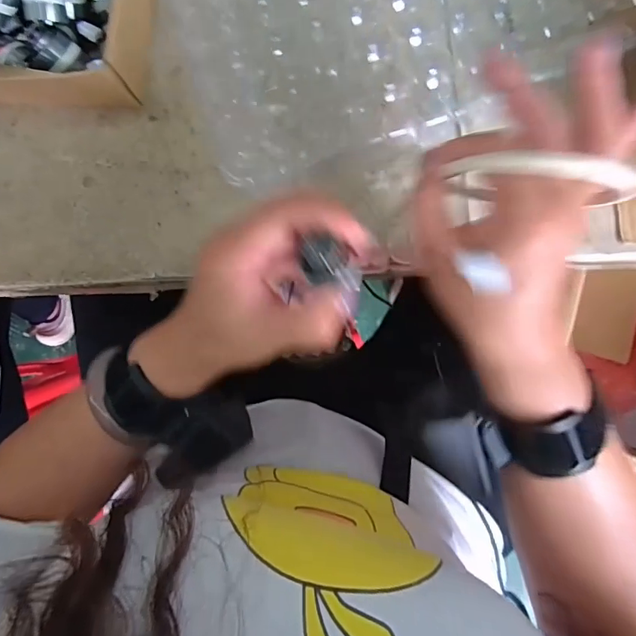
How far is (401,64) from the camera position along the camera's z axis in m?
0.34

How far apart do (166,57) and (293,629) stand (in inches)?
14.85

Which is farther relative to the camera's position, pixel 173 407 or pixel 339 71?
pixel 339 71

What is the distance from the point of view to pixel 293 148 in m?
0.33

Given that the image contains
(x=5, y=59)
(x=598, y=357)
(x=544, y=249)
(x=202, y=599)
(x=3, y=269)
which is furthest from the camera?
(x=598, y=357)

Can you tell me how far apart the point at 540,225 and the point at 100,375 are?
0.844ft

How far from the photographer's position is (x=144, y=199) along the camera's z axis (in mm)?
330

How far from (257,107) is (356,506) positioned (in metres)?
0.30

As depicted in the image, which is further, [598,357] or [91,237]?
[598,357]

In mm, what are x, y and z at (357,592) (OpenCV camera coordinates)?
(13, 118, 231)

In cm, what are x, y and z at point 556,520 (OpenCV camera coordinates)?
(13.1, 10.9, 30.5)

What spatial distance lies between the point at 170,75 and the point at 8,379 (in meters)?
0.47

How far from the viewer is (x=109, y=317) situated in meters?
0.47

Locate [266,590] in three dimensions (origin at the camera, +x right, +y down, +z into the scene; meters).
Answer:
(-0.026, 0.114, 0.217)

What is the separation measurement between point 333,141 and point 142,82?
16.7 cm

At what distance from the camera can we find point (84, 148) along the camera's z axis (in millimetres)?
329

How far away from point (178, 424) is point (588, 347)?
0.93 m

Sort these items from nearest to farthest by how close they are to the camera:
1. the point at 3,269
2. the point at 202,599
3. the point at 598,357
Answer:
the point at 202,599 < the point at 3,269 < the point at 598,357

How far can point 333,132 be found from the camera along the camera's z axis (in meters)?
0.33

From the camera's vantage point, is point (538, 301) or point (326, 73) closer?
point (538, 301)

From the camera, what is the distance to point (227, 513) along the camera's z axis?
24.5 centimetres

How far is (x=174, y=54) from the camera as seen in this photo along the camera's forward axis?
32.5 cm

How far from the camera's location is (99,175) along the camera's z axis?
1.082 feet
